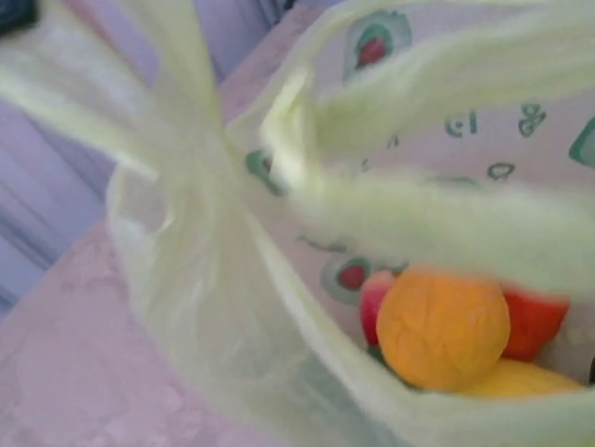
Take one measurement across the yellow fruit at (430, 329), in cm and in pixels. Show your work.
Physical size ≈ 6.9 cm
Endpoints: (378, 320), (506, 343)
Apparent size = sqrt((506 - 378)^2 + (343 - 320)^2) = 130 px
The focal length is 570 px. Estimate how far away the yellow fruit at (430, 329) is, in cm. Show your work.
Depth = focal length * physical size / apparent size = 570 * 6.9 / 130 = 30.3 cm
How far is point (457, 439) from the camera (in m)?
0.206
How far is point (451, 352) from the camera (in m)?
0.295
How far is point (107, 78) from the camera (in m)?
0.150
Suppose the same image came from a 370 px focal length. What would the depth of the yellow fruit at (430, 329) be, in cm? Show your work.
Depth = focal length * physical size / apparent size = 370 * 6.9 / 130 = 19.6 cm
